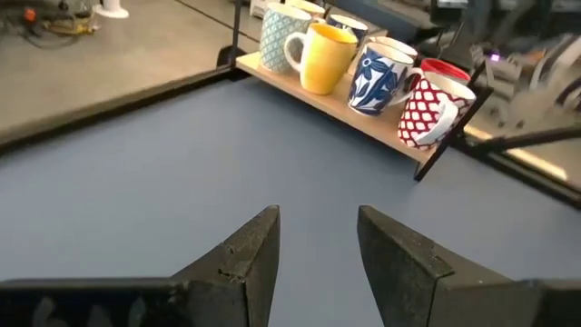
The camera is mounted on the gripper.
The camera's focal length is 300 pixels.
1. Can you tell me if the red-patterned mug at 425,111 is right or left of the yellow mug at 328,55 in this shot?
Right
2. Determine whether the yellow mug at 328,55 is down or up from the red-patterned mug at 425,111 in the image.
Up
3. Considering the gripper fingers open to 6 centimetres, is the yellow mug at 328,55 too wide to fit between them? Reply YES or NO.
YES
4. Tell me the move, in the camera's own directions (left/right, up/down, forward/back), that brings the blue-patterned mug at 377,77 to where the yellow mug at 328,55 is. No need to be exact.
8 centimetres left, 4 centimetres up and 1 centimetre forward
